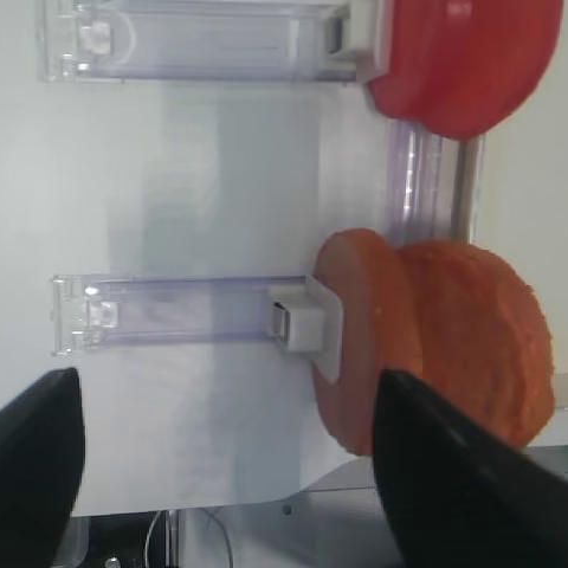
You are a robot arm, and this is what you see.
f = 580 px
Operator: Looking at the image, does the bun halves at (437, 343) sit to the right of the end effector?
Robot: yes
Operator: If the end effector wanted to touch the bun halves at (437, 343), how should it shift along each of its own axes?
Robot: 3.6 inches right / 2.2 inches down / 4.5 inches forward
